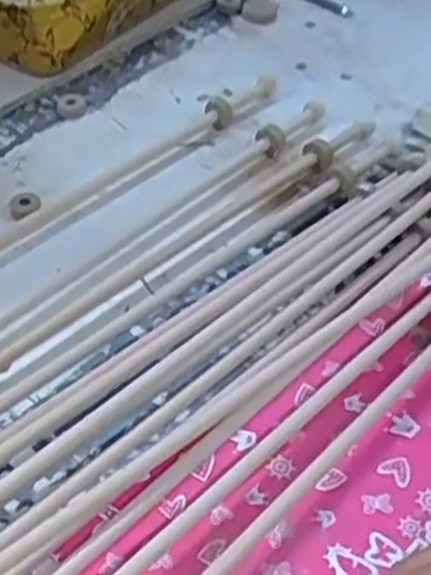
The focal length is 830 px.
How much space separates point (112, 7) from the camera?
78.7cm

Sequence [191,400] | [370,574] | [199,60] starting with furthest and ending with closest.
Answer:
[199,60] → [191,400] → [370,574]

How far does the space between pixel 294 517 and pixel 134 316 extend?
0.187 m

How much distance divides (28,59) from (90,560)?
1.630ft

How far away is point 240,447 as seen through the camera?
1.697 feet

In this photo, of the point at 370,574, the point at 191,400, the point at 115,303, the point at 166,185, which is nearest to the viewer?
the point at 370,574

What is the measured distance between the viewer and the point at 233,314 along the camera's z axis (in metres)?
0.575

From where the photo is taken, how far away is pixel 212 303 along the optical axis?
1.892ft

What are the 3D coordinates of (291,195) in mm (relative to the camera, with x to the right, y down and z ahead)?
(61, -74, 693)

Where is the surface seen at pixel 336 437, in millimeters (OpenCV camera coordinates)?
(73, 92, 507)

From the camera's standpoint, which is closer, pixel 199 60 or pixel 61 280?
pixel 61 280

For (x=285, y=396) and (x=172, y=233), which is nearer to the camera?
(x=285, y=396)

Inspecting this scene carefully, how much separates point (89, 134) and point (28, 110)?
0.218 ft

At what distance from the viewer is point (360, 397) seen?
53.9 cm

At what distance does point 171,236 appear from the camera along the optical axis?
2.103 ft

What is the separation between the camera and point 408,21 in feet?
2.898

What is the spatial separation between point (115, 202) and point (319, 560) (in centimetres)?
32.4

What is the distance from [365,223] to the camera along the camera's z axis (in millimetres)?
628

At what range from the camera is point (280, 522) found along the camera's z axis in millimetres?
471

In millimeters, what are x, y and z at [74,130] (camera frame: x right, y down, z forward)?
(-124, -137, 733)

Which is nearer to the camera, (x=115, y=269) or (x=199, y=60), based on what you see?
(x=115, y=269)

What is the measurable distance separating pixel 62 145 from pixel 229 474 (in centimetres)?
35.4

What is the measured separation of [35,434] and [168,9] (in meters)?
0.513
